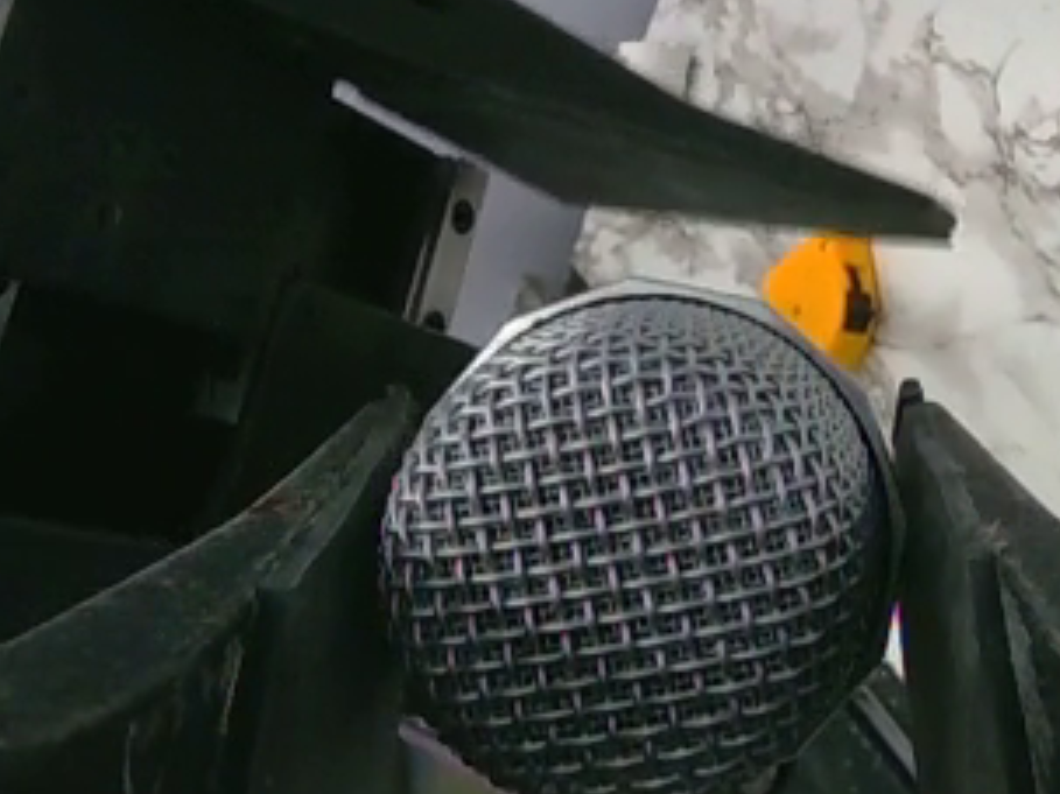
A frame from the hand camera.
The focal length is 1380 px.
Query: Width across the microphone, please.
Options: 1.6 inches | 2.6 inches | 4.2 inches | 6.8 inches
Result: 1.6 inches
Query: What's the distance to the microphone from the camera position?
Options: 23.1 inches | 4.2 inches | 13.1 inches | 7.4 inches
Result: 4.2 inches
